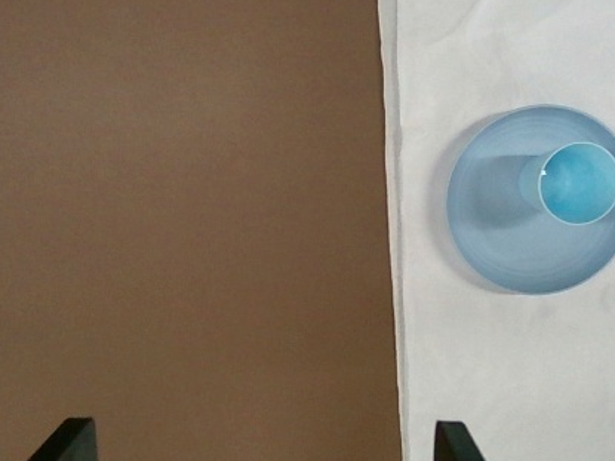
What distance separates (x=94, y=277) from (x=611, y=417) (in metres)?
0.608

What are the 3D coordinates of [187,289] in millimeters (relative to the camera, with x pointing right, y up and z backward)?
(-136, -67, -647)

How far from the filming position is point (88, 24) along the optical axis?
2.011 ft

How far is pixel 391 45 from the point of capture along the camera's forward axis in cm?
60.6

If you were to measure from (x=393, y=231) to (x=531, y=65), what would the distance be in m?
0.224

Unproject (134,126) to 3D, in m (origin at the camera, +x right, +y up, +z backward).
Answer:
(-0.190, 0.113, -0.625)

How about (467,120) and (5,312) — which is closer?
(467,120)

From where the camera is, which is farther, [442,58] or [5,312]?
[5,312]

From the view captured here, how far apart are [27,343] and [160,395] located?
0.167m

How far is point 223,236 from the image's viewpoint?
2.092ft

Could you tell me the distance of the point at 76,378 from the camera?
664mm

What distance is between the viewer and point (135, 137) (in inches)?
24.68

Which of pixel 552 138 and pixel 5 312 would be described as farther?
pixel 5 312

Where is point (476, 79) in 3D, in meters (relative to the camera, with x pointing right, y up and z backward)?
(0.177, 0.158, -0.605)

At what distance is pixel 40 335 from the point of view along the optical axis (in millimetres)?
659

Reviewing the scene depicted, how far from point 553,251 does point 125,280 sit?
0.472 m

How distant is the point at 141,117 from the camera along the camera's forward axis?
624mm

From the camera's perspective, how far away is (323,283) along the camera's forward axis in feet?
2.101

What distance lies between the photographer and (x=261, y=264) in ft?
2.100

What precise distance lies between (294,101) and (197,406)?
36.5cm

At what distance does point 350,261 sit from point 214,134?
0.669 feet
